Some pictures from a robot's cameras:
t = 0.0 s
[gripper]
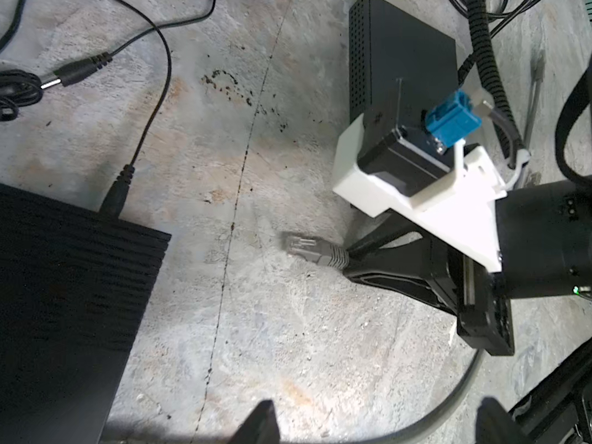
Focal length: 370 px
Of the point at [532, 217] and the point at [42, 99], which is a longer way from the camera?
point at [42, 99]

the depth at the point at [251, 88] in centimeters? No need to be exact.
25

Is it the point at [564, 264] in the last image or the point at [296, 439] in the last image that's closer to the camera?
point at [564, 264] in the last image

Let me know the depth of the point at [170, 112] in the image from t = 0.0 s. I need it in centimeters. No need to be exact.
23

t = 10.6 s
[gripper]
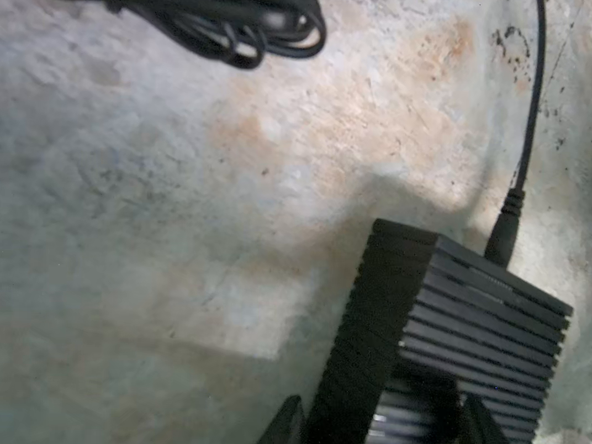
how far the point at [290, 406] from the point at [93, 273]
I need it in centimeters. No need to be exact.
5

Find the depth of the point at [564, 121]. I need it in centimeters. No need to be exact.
14

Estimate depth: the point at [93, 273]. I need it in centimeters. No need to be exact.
9

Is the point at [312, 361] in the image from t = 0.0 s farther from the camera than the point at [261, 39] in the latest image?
yes

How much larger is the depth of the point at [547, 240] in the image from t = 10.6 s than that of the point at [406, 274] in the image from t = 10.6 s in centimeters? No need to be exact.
5

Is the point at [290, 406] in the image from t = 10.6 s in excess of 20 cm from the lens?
no

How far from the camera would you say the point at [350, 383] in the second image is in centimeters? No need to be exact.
9

